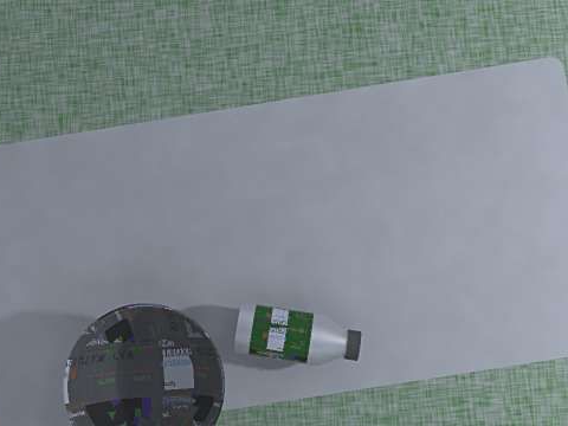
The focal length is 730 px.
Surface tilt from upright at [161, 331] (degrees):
39
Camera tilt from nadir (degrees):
7
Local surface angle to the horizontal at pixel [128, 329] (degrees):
54
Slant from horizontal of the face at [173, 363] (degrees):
0
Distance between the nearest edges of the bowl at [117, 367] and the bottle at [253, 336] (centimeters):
2.0
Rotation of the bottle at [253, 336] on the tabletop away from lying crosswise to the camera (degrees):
9
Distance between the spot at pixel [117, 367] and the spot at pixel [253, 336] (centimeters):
15.5
